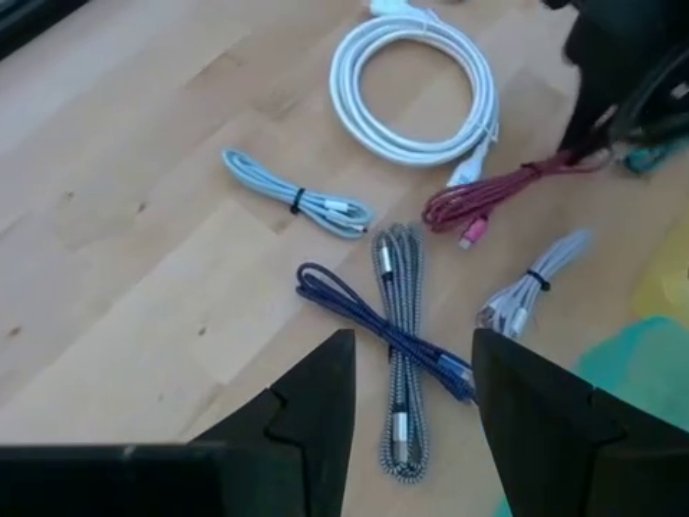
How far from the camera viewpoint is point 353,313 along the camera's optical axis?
30.7 centimetres

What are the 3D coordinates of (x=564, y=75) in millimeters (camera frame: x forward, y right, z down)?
(388, 189, -157)

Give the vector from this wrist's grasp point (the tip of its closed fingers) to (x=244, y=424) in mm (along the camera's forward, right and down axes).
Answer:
(-44, -30, 3)

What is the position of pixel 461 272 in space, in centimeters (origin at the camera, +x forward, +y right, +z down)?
(33.2, 8.5, 1.0)

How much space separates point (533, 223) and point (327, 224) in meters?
0.16

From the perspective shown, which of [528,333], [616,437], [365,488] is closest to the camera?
[616,437]

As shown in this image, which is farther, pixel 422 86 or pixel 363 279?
pixel 422 86

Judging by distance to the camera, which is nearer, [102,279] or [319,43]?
[102,279]

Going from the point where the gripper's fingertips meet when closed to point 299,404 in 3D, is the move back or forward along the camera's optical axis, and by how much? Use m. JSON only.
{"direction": "back", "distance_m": 0.039}

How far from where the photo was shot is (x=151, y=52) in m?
0.38

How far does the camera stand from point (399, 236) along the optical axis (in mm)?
330

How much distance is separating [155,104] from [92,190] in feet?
0.27

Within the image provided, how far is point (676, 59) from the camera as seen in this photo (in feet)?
0.65

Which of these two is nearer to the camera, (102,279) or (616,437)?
(616,437)

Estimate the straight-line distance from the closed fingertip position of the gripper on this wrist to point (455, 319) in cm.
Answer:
22.3

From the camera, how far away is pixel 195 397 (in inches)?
11.81

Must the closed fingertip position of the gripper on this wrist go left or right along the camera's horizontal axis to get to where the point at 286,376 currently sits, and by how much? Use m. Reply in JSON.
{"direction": "left", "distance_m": 0.026}

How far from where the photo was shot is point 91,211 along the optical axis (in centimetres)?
33.4

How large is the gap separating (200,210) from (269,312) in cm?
9.0

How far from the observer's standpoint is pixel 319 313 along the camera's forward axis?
31.9 centimetres

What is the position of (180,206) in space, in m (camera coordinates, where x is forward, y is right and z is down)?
(0.338, -0.117, -0.037)

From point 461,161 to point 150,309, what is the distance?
0.25 meters

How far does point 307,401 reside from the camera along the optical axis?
7.1 centimetres

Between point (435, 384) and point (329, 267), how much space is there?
10.8 centimetres

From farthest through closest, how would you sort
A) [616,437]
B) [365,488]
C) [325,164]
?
[325,164]
[365,488]
[616,437]

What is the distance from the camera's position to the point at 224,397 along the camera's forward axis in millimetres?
301

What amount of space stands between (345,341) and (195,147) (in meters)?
0.29
